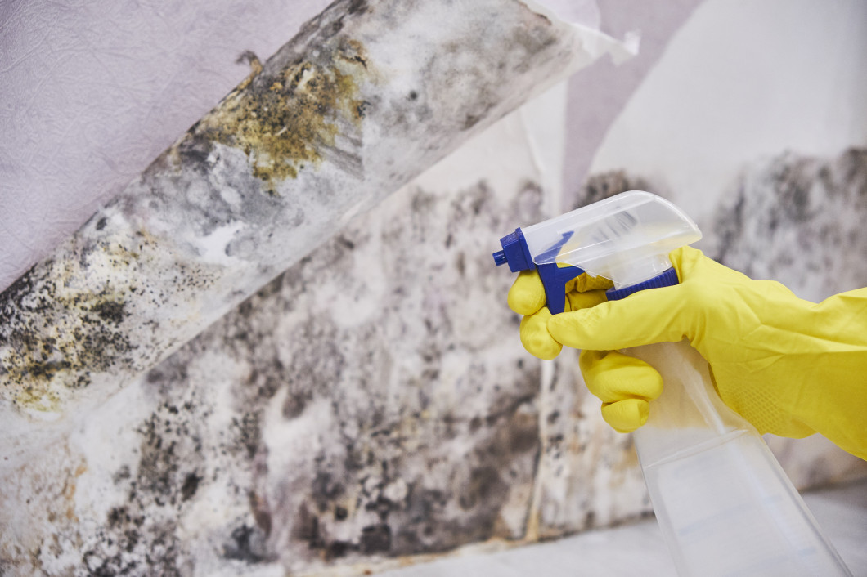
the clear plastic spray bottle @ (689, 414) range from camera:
9.9 inches.
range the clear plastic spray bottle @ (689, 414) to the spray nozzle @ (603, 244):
3.8 inches.
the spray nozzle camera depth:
9.5 inches.
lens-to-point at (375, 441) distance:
14.5 inches.
